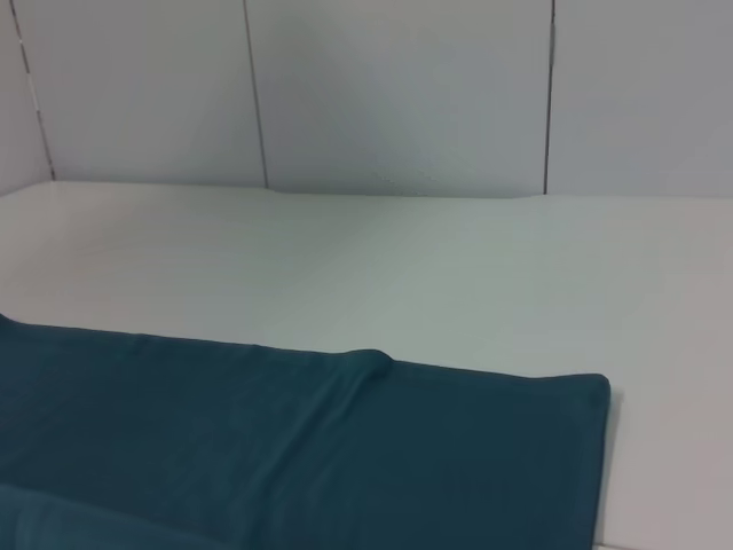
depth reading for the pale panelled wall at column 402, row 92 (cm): 87
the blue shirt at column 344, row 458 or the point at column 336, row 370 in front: blue shirt at column 344, row 458
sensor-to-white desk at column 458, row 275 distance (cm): 68
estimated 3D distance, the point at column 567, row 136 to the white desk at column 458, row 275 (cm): 28
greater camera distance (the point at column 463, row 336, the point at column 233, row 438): point at column 463, row 336
